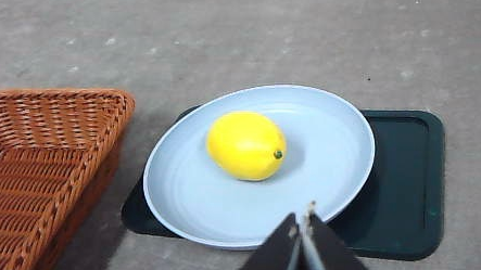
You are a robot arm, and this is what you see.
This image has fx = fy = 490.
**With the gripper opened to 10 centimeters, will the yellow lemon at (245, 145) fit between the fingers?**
Yes

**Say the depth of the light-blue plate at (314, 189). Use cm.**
Around 40 centimeters

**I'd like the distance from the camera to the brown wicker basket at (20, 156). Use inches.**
Around 19 inches

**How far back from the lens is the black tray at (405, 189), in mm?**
Around 397 millimeters

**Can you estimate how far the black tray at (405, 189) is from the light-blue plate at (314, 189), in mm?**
Around 74 millimeters

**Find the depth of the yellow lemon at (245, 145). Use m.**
Around 0.39 meters

